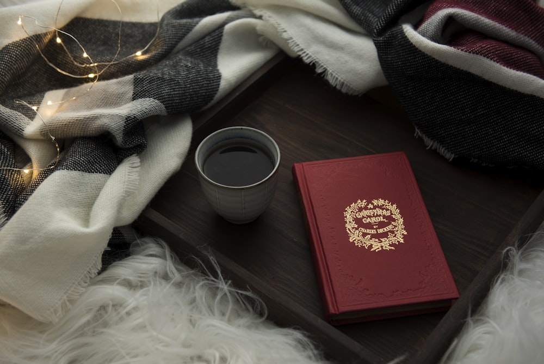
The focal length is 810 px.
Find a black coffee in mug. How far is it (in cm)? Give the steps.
Pixel: (238, 163)
Edges: (202, 165), (273, 161)
Apparent span = √((273 − 202)² + (165 − 161)²) = 71 px
Physical span ≈ 7.3 cm
Distance from the camera = focal length × physical span ÷ apparent span = 810 × 7.3 ÷ 71 = 83.3 cm
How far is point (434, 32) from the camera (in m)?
0.90
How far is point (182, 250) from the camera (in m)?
0.85
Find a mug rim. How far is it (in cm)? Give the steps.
Pixel: (241, 128)
Edges: (195, 159), (280, 156)
Apparent span = √((280 − 195)² + (159 − 156)²) = 85 px
Physical span ≈ 8.6 cm
Distance from the camera = focal length × physical span ÷ apparent span = 810 × 8.6 ÷ 85 = 82.0 cm
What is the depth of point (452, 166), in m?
0.92
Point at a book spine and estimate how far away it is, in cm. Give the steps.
Pixel: (315, 243)
Edges: (295, 163), (330, 320)
Apparent span = √((330 − 295)² + (320 − 163)²) = 161 px
Physical span ≈ 16.4 cm
Distance from the camera = focal length × physical span ÷ apparent span = 810 × 16.4 ÷ 161 = 82.5 cm
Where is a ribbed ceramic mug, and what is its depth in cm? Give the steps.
Pixel: (238, 172)
Edges: (234, 126), (242, 223)
Apparent span = √((242 − 234)² + (223 − 126)²) = 97 px
Physical span ≈ 9.9 cm
Distance from the camera = focal length × physical span ÷ apparent span = 810 × 9.9 ÷ 97 = 82.7 cm
